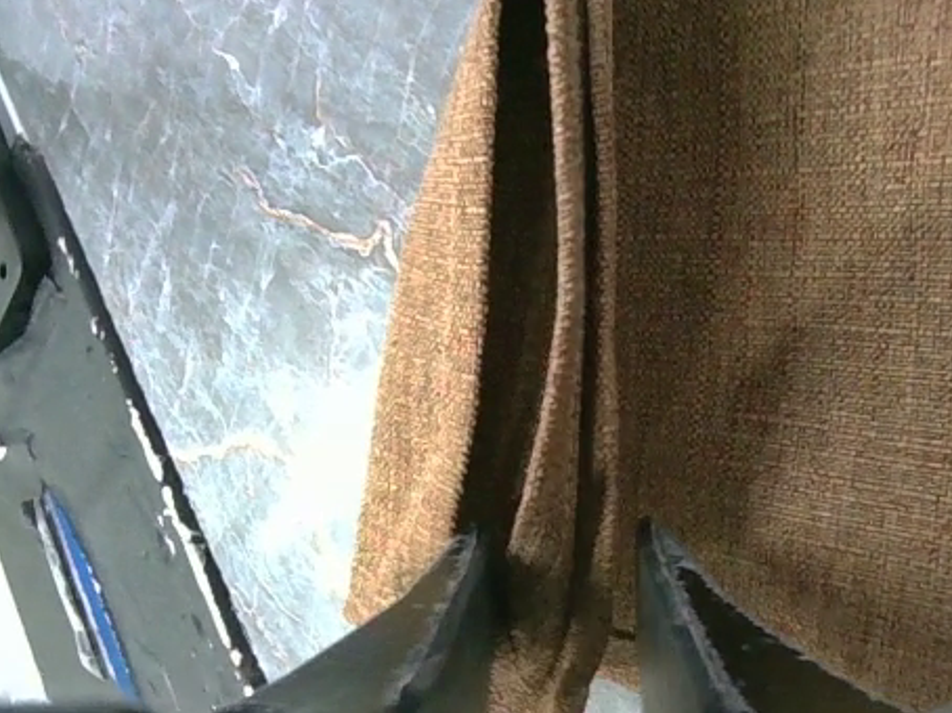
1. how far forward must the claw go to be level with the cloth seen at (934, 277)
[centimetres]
Roughly 2.0 centimetres ahead of the tips.
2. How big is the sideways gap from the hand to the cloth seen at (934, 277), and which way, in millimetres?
That's 54 millimetres to the right.
